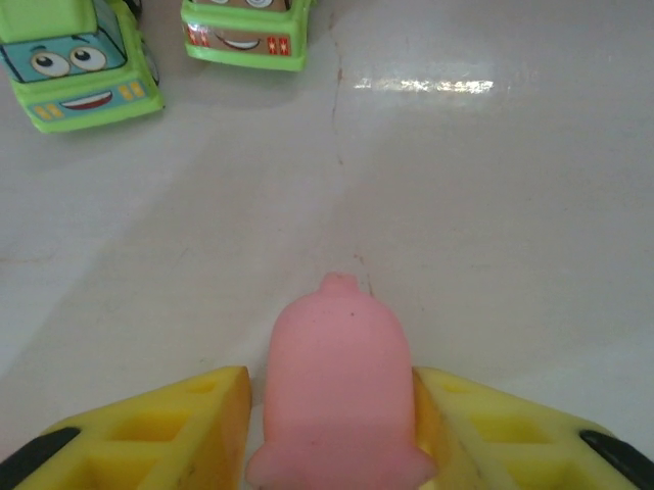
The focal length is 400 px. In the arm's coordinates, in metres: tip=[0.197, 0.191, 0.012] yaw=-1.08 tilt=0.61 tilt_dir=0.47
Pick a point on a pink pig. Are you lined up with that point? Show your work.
Pink pig: at (339, 410)
Where the gripper would land if lowered straight down: (330, 388)
Offset right in the image ≈ 0.001 m
Offset up in the image ≈ 0.000 m
Image right, in the arm's axes = (cos(yaw), sin(yaw)) = (cos(-1.08), sin(-1.08)) = (0.471, -0.882)
Image up, in the arm's axes = (-sin(yaw), cos(yaw)) = (0.882, 0.471)
Move = offset right × image right + offset up × image up = 0.001 × (0.471, -0.882) + 0.000 × (0.882, 0.471) = (0.000, -0.001) m
New position = tip + move = (0.197, 0.191) + (0.000, -0.001) = (0.197, 0.190) m
Distance to move = √(0.000² + (-0.001)²) = 0.001 m
Lined up (within 0.02 m)? 0.001 < 0.02, so yes
